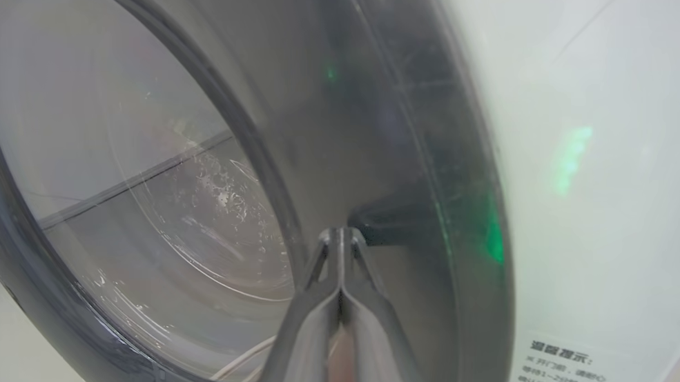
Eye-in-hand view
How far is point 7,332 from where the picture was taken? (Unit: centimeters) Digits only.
70.3

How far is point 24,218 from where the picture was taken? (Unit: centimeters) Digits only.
28.2

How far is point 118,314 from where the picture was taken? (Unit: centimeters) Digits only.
29.2

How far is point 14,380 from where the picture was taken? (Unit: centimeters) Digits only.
58.4

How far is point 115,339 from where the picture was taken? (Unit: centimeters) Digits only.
28.5

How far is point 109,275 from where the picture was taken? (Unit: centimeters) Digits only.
30.1

